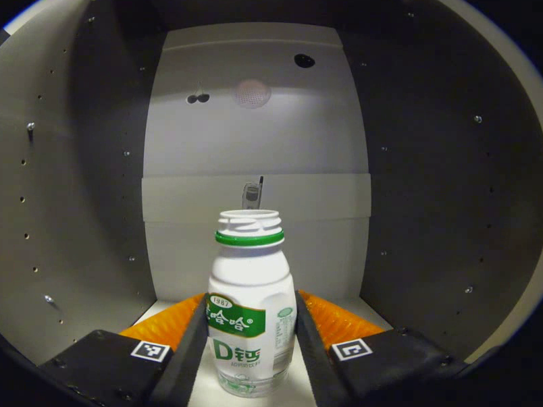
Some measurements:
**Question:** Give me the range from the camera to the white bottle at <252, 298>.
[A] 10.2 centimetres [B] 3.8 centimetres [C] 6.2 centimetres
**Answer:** A

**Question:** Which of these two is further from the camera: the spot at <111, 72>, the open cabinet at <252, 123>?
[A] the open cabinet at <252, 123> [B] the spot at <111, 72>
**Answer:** A

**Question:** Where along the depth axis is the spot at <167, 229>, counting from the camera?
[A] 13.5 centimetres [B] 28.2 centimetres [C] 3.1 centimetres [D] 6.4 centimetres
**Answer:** B

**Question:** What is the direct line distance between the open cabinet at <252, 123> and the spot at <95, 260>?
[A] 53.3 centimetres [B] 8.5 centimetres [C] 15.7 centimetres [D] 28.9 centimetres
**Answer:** D

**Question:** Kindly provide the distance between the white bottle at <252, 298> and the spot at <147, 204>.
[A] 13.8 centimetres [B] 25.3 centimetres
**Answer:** B

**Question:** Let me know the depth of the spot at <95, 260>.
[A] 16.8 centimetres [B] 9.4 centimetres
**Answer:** A

